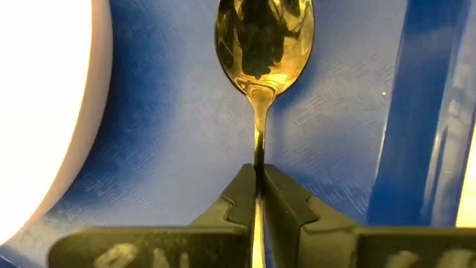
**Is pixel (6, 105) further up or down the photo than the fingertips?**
Pixel (6, 105) is further up in the photo.

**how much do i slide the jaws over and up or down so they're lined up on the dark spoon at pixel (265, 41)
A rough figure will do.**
Slide 0 cm right and 6 cm up.

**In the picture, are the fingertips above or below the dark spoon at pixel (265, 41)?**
The fingertips appear below the dark spoon at pixel (265, 41) in the picture.

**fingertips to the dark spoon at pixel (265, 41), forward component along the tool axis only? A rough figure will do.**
1 cm ahead.

